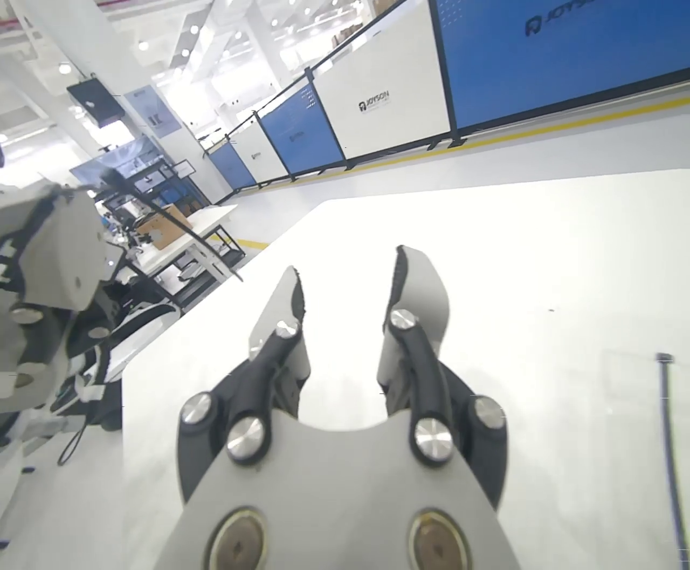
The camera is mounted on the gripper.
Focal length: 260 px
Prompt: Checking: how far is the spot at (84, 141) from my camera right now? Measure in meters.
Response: The depth is 3.85 meters.

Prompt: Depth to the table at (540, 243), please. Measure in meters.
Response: The camera is 0.26 meters from the table at (540, 243).

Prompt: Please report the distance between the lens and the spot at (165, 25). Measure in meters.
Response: Roughly 3.95 meters.

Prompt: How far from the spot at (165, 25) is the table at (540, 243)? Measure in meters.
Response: approx 6.42 meters

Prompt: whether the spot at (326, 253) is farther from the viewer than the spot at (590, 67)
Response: No.

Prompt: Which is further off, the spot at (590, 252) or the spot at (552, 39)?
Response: It would be the spot at (552, 39).

